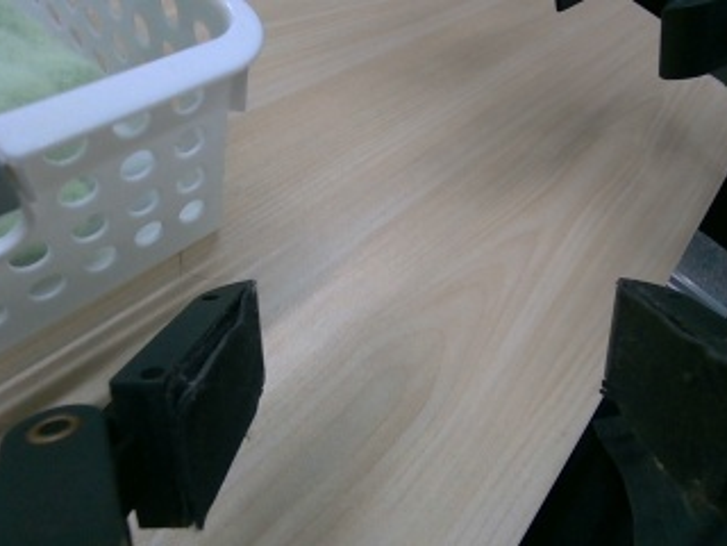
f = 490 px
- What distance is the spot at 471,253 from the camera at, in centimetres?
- 21 centimetres.
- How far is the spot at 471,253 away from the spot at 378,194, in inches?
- 2 inches.
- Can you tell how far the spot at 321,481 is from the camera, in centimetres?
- 15 centimetres.
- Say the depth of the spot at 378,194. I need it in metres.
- 0.21 metres.
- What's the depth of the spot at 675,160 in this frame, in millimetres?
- 289 millimetres.
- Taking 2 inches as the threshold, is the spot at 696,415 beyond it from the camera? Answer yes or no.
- Yes.
